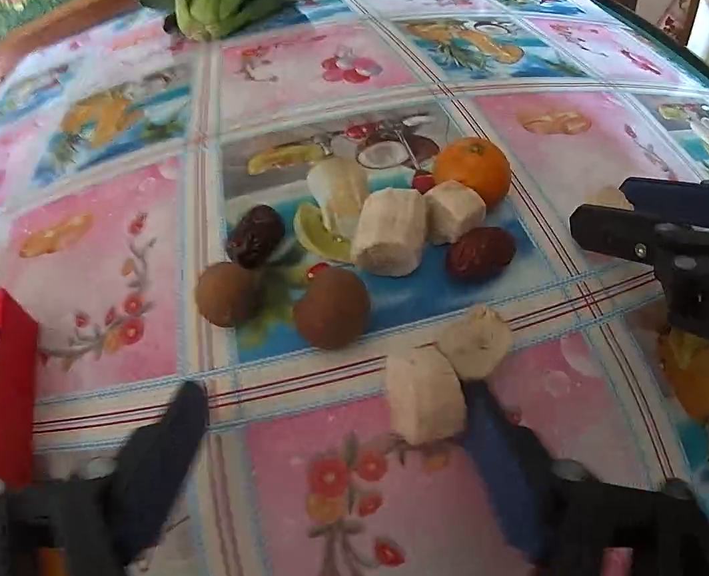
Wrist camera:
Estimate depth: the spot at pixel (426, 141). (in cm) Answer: Depth: 19.2 cm.
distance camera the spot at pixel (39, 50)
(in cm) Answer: Approximately 37.7 cm.
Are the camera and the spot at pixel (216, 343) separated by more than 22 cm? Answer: No
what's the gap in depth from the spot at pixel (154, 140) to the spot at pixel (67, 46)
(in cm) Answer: Roughly 15.5 cm farther from the camera.
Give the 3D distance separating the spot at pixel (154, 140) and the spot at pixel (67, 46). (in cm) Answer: Around 37.4 cm.
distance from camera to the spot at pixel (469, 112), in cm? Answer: 20.7 cm, roughly.
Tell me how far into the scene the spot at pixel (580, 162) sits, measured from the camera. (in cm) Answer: Looks like 18.3 cm.
